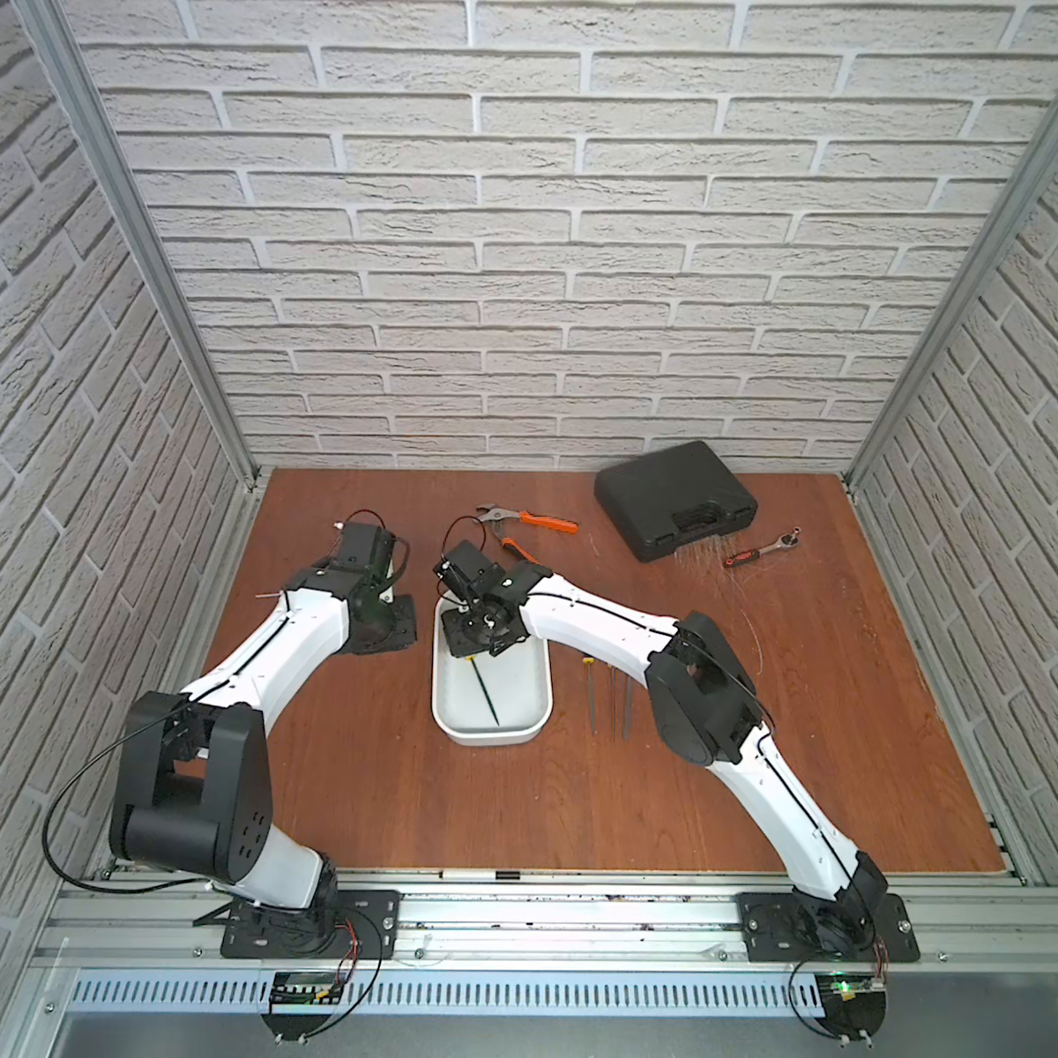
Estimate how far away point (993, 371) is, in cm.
91.8
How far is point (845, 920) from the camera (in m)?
0.646
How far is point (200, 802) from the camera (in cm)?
44.3
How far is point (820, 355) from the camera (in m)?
1.076
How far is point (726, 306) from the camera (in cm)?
100.6
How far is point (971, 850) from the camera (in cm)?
82.1
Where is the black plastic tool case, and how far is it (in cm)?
(660, 502), 112.7 cm
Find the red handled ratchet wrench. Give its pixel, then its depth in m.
(744, 557), 1.100 m
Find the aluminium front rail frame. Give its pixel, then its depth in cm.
(492, 947), 76.3 cm
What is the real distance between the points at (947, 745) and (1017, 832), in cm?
13.4
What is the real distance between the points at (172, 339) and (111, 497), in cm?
29.8
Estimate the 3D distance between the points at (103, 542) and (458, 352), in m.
0.591
